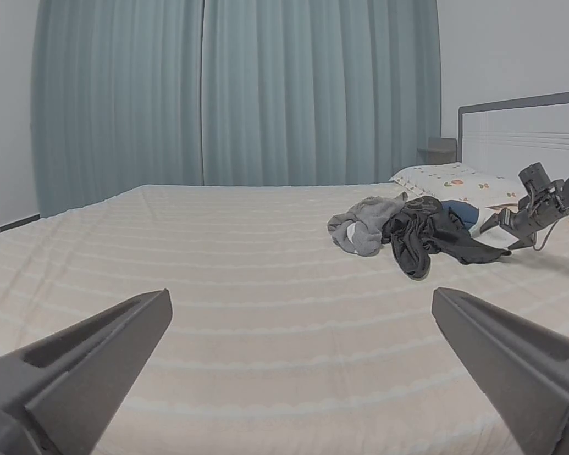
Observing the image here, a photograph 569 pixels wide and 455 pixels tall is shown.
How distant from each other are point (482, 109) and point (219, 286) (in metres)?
1.514

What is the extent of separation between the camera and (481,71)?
117.8 centimetres

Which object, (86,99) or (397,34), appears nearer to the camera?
(397,34)

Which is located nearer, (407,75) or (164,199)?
(164,199)

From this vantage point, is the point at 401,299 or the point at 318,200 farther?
the point at 318,200

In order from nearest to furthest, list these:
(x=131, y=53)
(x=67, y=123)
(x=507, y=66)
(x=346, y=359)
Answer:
(x=346, y=359), (x=507, y=66), (x=131, y=53), (x=67, y=123)

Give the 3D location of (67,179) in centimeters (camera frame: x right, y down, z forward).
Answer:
(-179.9, -29.8, 202.3)

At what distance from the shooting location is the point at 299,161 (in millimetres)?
1882

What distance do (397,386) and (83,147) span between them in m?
2.472

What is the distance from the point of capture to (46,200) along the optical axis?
82.83 inches

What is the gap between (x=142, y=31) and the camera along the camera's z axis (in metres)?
1.618

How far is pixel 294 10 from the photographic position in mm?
1539

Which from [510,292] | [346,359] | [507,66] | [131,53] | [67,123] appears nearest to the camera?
[346,359]

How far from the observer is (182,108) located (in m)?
1.795

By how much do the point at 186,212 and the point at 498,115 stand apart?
59.11 inches

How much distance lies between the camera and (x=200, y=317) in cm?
49.6

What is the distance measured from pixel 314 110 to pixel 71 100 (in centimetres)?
192.9

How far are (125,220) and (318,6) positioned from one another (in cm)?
175.1

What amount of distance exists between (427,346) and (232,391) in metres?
0.279

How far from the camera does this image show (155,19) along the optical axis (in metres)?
1.587

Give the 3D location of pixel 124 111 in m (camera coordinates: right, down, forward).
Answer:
(-1.199, -0.793, 1.821)

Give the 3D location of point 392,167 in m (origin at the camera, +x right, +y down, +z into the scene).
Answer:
(0.769, -0.406, 1.902)

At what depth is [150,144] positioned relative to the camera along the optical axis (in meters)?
1.891
